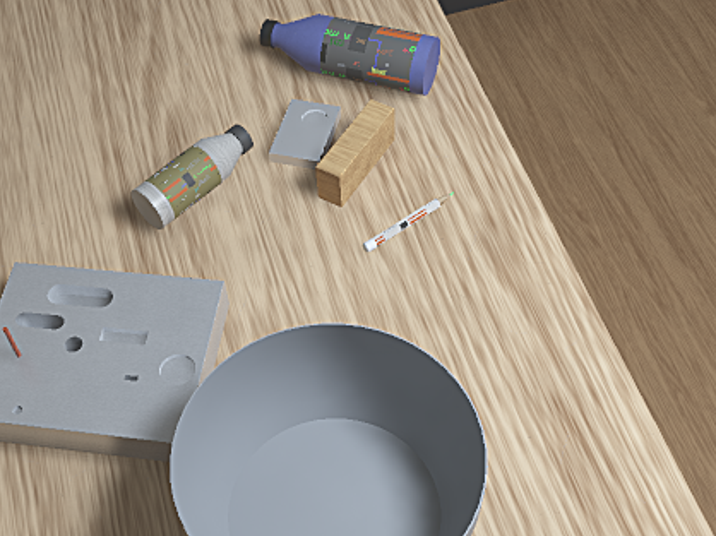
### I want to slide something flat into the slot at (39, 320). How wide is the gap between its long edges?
about 16 mm

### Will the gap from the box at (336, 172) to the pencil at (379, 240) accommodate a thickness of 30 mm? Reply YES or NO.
YES

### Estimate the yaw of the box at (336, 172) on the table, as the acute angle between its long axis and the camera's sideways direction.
about 59°

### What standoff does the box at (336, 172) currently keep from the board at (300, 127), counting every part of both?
about 18 mm

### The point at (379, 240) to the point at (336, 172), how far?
about 79 mm

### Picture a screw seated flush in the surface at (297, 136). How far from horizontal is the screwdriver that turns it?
about 89°

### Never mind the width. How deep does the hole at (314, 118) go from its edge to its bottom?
about 3 mm

